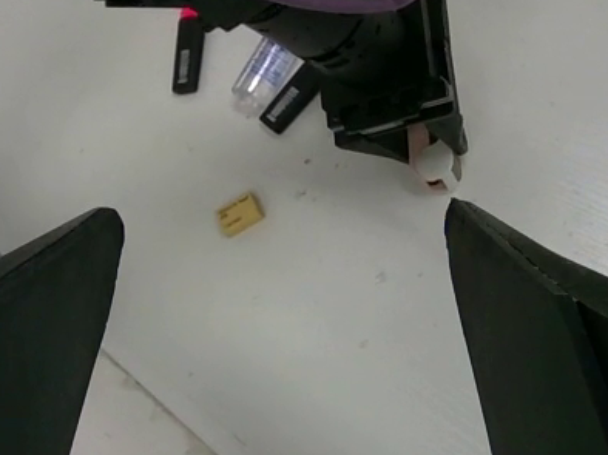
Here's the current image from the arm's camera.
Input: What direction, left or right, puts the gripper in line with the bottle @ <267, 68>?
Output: Left
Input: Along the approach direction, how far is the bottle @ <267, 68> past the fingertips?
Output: Approx. 284mm
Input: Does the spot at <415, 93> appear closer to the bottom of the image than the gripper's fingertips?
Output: No
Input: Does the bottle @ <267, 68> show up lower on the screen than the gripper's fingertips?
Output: No
